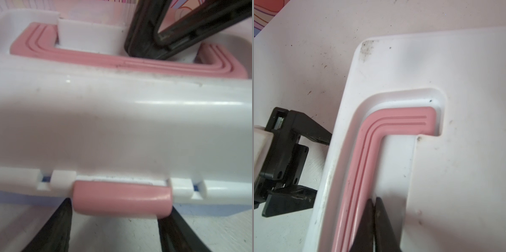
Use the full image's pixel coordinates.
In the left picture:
### How far away does the spot at (129, 44) sit from the point where this was shot? In millimeters, please. No need to be exact. Tell me briefly.
Around 77 millimetres.

### How much distance separates the camera from the spot at (74, 29)? In millimeters, please. No need to be exact. Tell me briefly.
Roughly 92 millimetres.

### Check which of the spot at (92, 22) and the spot at (109, 179) is farther from the camera. Tell me briefly.
The more distant is the spot at (92, 22).

